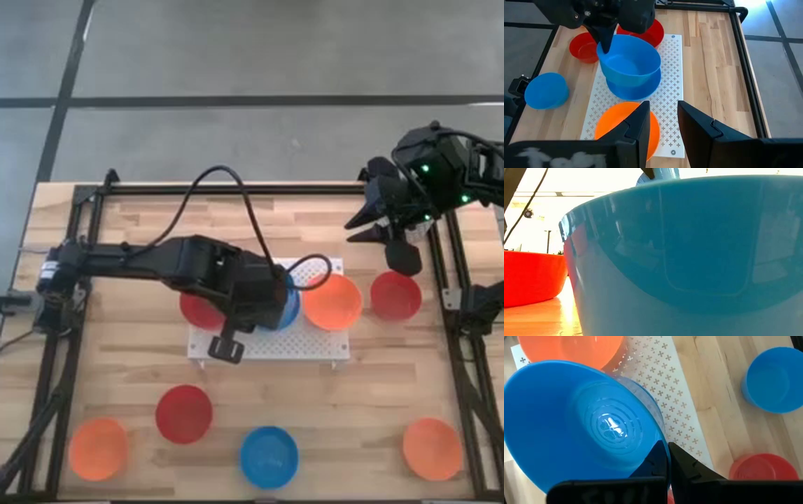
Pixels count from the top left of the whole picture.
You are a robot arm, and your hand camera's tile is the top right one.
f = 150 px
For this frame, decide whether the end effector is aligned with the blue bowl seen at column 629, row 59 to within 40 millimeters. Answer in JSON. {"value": false}
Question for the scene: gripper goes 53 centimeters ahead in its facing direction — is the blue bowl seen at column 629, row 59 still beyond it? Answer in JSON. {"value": false}
